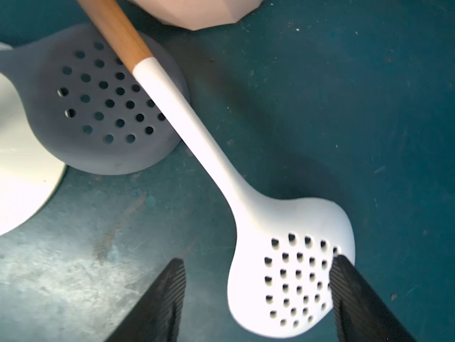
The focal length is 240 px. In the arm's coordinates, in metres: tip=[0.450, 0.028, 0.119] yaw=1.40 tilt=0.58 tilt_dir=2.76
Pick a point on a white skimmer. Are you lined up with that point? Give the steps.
White skimmer: at (200, 144)
Spot straight below the gripper: (247, 236)
Offset right in the image ≈ -0.028 m
Offset up in the image ≈ 0.051 m
Image right, in the arm's axes = (cos(yaw), sin(yaw)) = (cos(1.40), sin(1.40)) = (0.170, 0.985)
Image up, in the arm's axes = (-sin(yaw), cos(yaw)) = (-0.985, 0.170)
Move = offset right × image right + offset up × image up = -0.028 × (0.170, 0.985) + 0.051 × (-0.985, 0.170) = (-0.055, -0.019) m
New position = tip + move = (0.450, 0.028) + (-0.055, -0.019) = (0.395, 0.009) m
Length of the move = √((-0.055)² + (-0.019)²) = 0.058 m
Lined up (within 0.02 m)? 0.058 ≥ 0.02, so no
